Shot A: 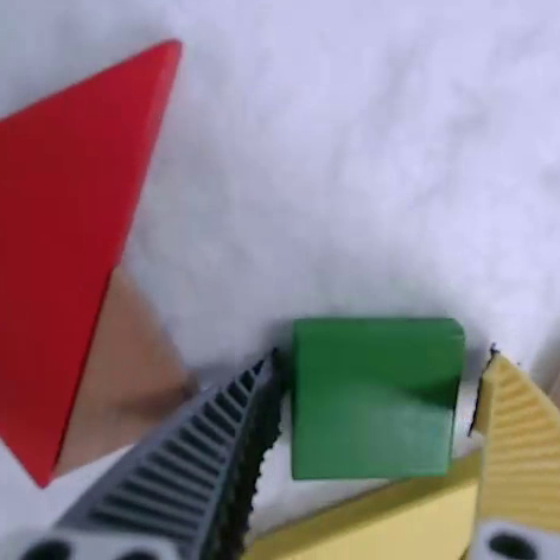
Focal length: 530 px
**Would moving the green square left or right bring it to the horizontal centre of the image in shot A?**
Left

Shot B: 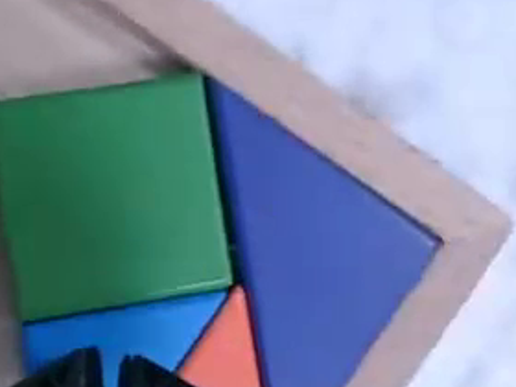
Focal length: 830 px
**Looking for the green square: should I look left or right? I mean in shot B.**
Left

